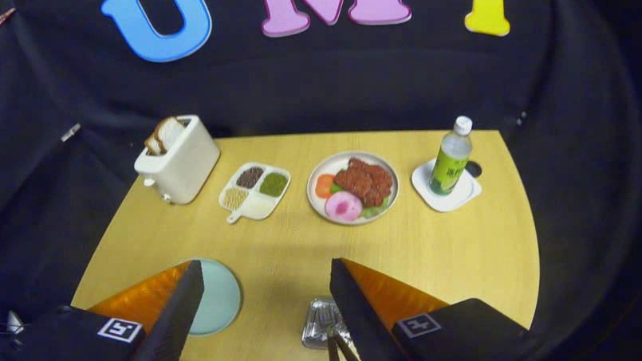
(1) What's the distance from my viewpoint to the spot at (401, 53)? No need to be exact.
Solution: Approx. 56cm
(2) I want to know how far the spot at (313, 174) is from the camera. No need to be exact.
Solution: Approx. 61cm
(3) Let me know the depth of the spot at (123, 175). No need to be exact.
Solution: Approx. 95cm
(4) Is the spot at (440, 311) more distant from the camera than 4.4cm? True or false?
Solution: True
